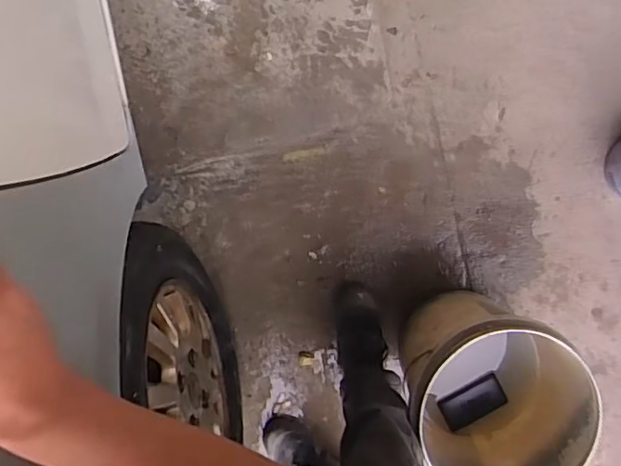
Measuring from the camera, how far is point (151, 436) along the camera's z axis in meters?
0.355

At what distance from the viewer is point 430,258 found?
1.227 m

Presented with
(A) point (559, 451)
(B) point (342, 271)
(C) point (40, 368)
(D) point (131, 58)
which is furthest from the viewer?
(B) point (342, 271)

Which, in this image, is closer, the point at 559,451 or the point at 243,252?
the point at 559,451

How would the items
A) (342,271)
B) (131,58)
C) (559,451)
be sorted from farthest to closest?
(342,271) → (131,58) → (559,451)

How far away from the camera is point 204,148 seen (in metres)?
1.196

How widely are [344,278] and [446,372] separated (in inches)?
14.69

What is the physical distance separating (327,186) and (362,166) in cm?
8.9

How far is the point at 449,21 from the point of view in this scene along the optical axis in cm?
116.7

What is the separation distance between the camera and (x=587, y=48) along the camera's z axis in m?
1.170

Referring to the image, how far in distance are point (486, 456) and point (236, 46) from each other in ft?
3.205

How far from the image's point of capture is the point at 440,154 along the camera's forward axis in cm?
116.5

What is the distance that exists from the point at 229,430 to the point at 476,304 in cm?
55.2

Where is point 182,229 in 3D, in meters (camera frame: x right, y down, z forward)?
(-0.279, -0.008, 1.237)

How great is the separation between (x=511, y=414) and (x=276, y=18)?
3.066 ft

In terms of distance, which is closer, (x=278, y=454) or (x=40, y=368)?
(x=40, y=368)

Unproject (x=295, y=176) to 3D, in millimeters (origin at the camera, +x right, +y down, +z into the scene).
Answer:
(-32, -125, 1222)

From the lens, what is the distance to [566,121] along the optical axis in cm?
118.8

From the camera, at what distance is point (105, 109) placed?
2.582 feet

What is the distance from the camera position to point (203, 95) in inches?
45.58

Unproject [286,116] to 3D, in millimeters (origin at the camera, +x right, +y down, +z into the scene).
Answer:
(-52, -252, 1189)

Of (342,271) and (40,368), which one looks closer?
(40,368)

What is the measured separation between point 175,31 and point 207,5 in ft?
0.274
